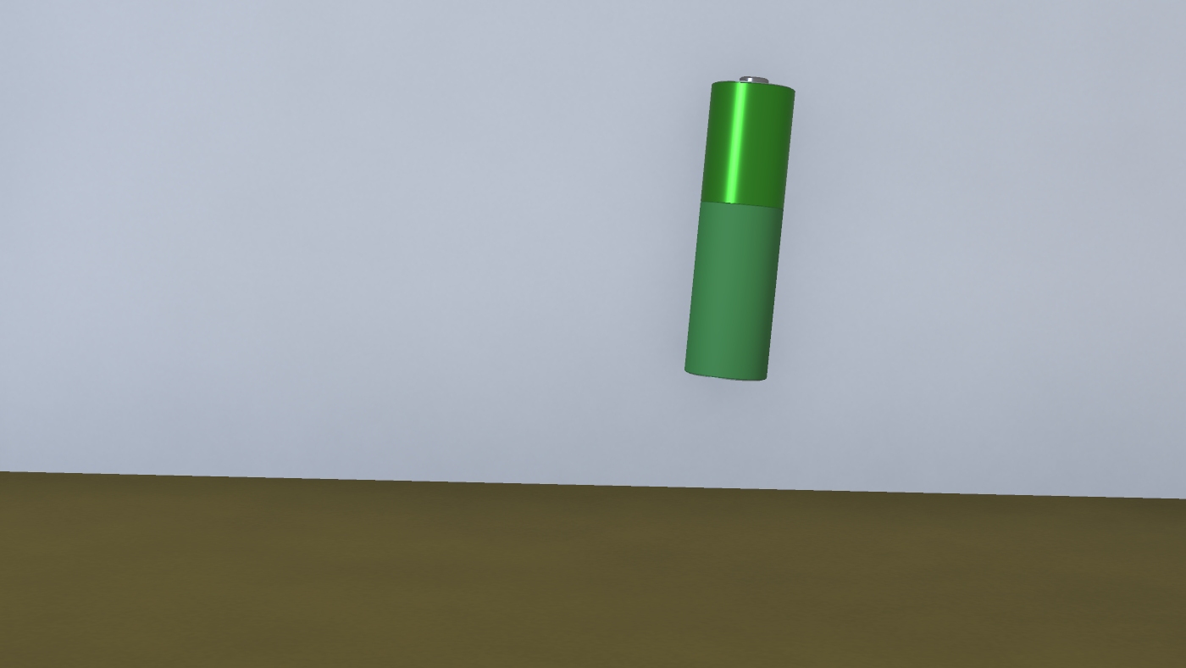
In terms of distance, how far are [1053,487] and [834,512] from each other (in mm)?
48

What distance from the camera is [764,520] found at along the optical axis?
9.35 inches

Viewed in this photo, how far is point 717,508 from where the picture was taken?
24.8cm

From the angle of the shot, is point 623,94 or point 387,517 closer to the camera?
point 387,517

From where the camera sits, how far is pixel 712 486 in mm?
267

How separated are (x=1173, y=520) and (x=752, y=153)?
92mm

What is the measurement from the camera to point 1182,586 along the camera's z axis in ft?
0.65

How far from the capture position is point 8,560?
7.78 inches

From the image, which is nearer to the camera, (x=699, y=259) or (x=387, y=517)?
(x=387, y=517)

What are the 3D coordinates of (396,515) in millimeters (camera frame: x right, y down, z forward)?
(-31, 29, 235)

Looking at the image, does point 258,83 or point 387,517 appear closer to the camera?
point 387,517

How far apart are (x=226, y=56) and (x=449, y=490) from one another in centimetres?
8.5

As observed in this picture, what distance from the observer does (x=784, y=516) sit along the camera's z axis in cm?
24.1

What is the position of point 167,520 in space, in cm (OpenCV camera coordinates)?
(-6.5, 2.8, 22.7)

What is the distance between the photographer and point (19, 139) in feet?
0.86

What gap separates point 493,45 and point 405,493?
79 millimetres

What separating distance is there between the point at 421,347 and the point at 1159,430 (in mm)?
132

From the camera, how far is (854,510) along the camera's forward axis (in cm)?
24.8

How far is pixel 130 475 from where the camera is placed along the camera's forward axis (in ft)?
0.87

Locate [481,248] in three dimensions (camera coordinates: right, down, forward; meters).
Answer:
(-0.020, -0.015, 0.264)

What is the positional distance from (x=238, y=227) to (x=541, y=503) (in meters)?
0.07
